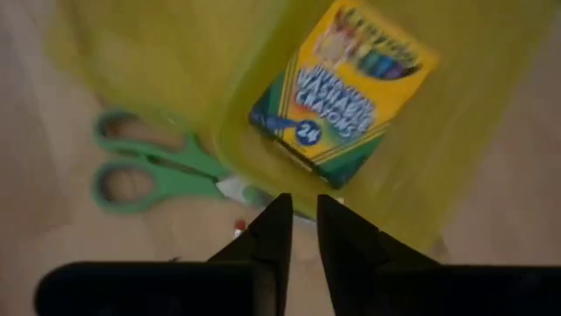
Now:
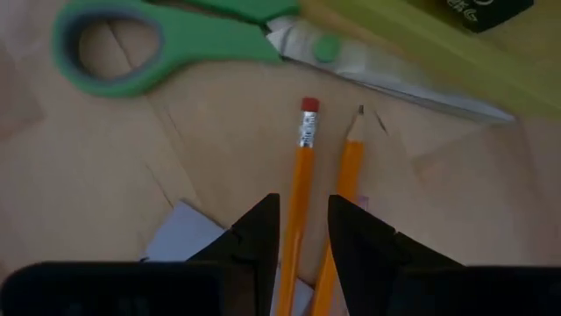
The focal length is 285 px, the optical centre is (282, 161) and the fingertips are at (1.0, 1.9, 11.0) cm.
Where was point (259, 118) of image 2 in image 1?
[208, 231]
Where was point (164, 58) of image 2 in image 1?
[156, 193]
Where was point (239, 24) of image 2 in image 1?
[201, 177]
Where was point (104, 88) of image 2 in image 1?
[116, 207]
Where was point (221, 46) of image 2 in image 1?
[189, 189]
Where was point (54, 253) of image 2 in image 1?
out of view
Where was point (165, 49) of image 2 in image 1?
[157, 188]
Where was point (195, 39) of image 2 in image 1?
[175, 185]
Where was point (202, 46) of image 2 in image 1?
[179, 188]
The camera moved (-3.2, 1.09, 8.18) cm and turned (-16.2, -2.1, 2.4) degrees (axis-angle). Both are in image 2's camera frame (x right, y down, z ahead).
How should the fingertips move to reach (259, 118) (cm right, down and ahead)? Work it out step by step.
Match in image 1: (208, 231)
Lens distortion: small
Without the rotation = (208, 231) rotated by (16.2, 2.1, -2.4) degrees = (222, 152)
Parallax in x = 222 - 259 = -37 px
Pixels from centre = 222 - 282 = -60 px
Depth = (focal length * move right - pixels from centre * move ahead) / parallax = (285 * (-3.2) - (-60) * 8.18) / (-37) = (-912 - (-490.8)) / (-37) = -421.2 / (-37) = 11.4 cm
Right of the camera = (x - centre x) * depth / focal length = (259 - 282) * 11.4 / 285 = -0.9 cm
Down from the camera = (y - centre y) * depth / focal length = (118 - 161) * 11.4 / 285 = -1.7 cm
Offset = (right, down, depth) - fingertips = (-0.9, -1.7, 11.4) - (1.0, 1.9, 11.0) = (-1.9, -3.6, 0.4) cm
Between the fingers? no
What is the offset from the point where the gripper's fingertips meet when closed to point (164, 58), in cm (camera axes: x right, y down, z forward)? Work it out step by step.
Match in image 1: (156, 193)
Lens distortion: small
Without the rotation = (156, 193) rotated by (16.2, 2.1, -2.4) degrees = (167, 117)
Parallax in y = 117 - 58 = 59 px
Pixels from centre = 117 - 161 = -44 px
Depth = (focal length * move down - pixels from centre * move ahead) / parallax = (285 * 1.09 - (-44) * 8.18) / 59 = (310.65 - (-359.92)) / 59 = 670.57 / 59 = 11.4 cm
Right of the camera = (x - centre x) * depth / focal length = (164 - 282) * 11.4 / 285 = -4.7 cm
Down from the camera = (y - centre y) * depth / focal length = (58 - 161) * 11.4 / 285 = -4.1 cm
Offset = (right, down, depth) - fingertips = (-4.7, -4.1, 11.4) - (1.0, 1.9, 11.0) = (-5.7, -6.0, 0.4) cm
Between the fingers? no
